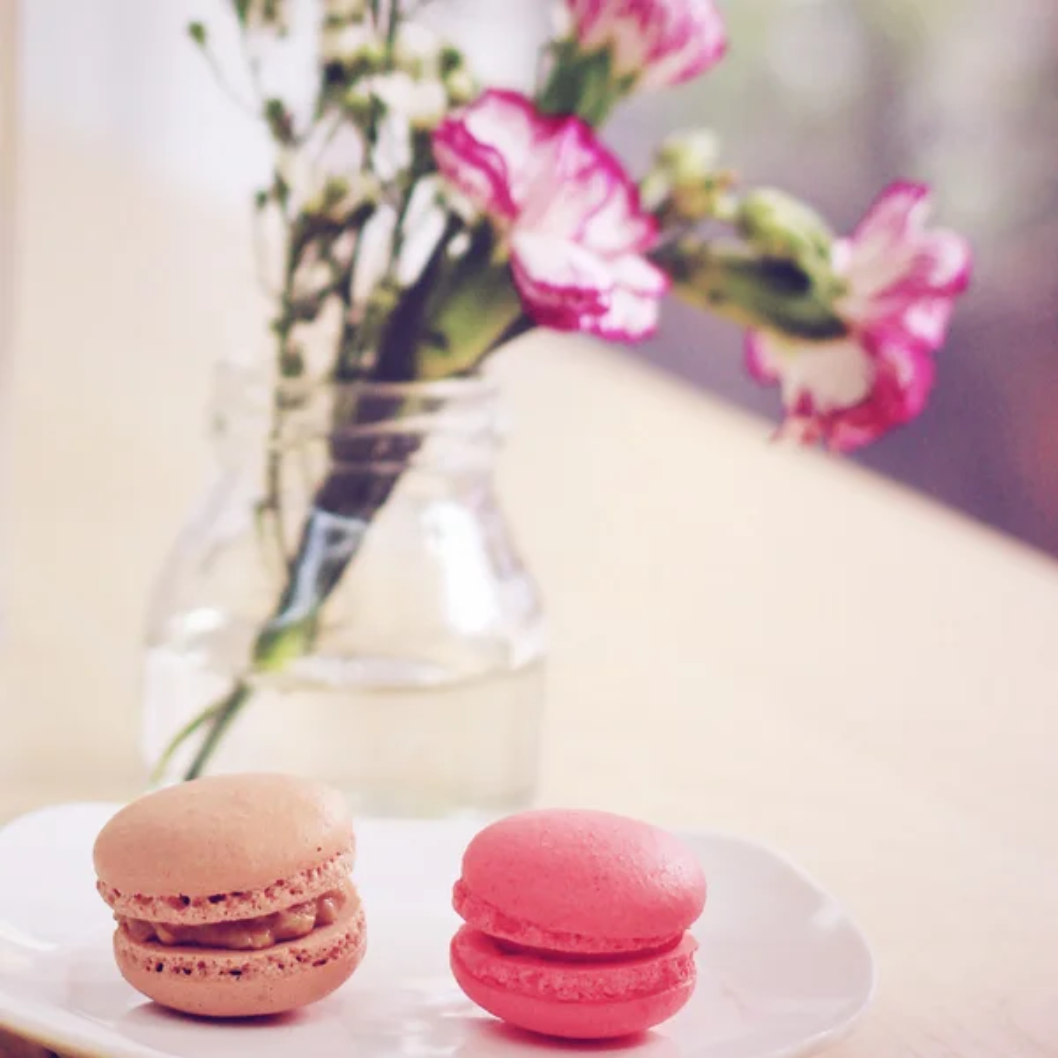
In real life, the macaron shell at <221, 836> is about 4.4 cm long.
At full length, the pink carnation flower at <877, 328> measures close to 5.7 cm.
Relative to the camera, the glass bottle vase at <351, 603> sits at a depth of 55.5 cm.
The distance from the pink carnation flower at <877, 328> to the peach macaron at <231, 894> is 18.0 cm.
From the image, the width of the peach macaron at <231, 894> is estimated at 4.5 cm.
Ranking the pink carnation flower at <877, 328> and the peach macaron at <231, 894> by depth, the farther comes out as the pink carnation flower.
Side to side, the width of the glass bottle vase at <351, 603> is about 8.4 cm.
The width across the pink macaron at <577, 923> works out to 4.1 cm.
